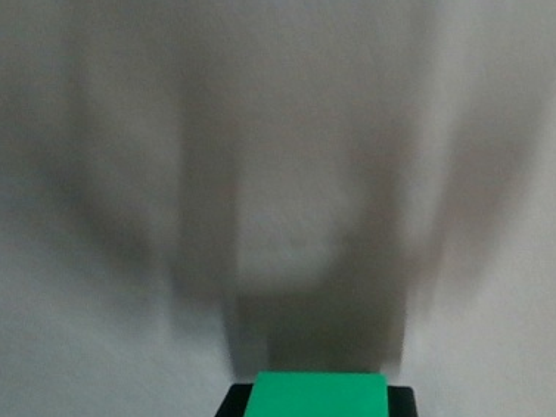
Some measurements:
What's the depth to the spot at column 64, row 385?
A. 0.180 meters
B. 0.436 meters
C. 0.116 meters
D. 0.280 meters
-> A.
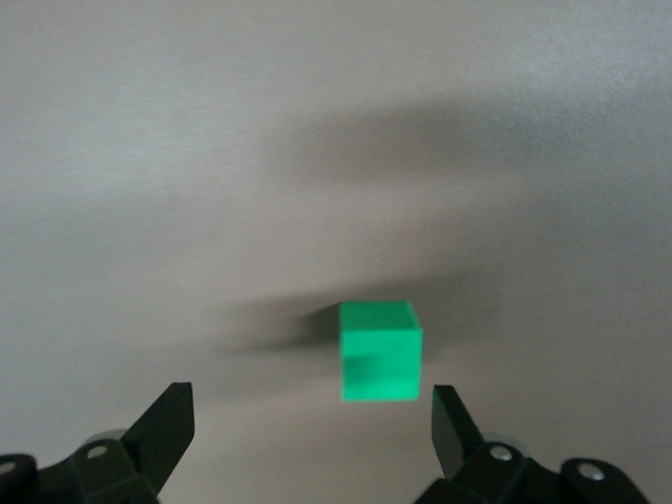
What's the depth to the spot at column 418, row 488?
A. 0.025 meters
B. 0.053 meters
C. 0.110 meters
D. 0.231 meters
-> D.
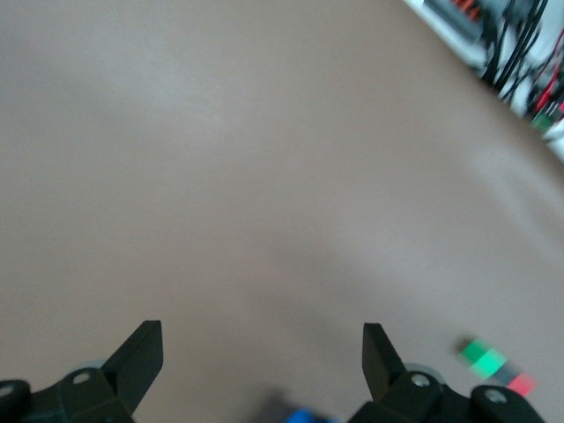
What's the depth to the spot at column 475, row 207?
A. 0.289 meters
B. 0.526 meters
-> B.
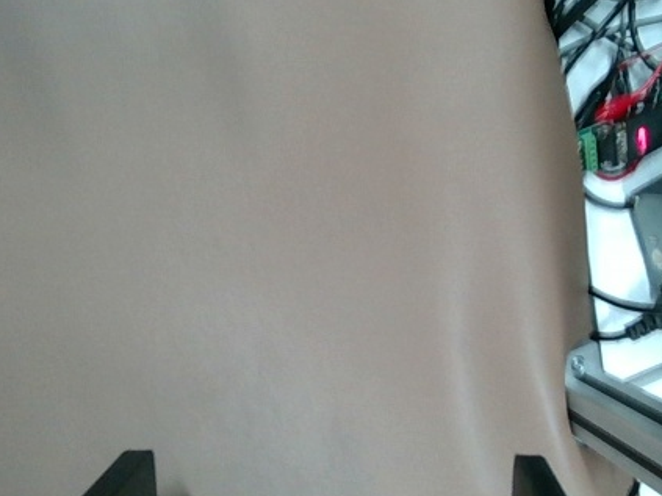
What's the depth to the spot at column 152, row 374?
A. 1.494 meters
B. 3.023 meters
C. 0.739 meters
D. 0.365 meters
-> D.
